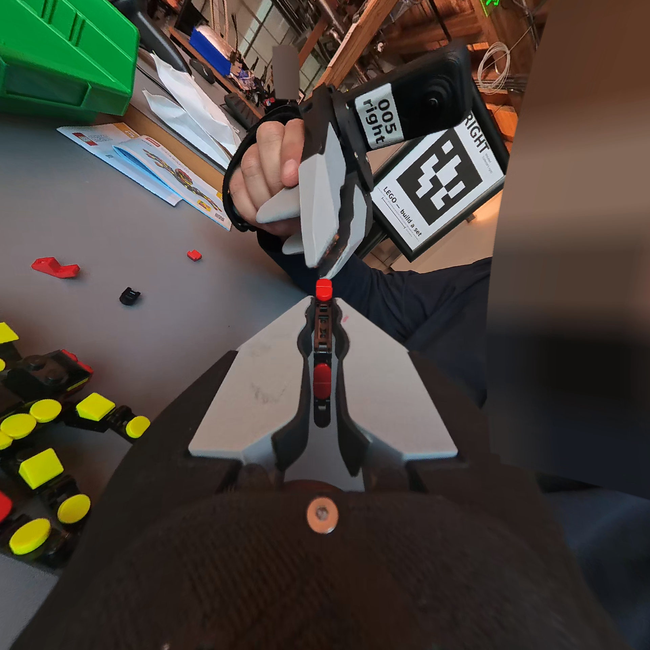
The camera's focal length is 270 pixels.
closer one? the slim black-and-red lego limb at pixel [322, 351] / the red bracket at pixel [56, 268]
the slim black-and-red lego limb
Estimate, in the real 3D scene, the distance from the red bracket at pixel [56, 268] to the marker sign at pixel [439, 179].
0.723 metres
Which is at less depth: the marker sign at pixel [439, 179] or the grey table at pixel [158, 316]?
the grey table
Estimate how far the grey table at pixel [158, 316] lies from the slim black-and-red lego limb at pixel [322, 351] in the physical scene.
0.129 metres
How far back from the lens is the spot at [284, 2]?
4.722 metres
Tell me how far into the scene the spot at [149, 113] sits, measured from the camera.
0.360 metres
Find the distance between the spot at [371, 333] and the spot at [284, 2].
7.289 metres
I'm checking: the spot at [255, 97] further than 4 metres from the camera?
no
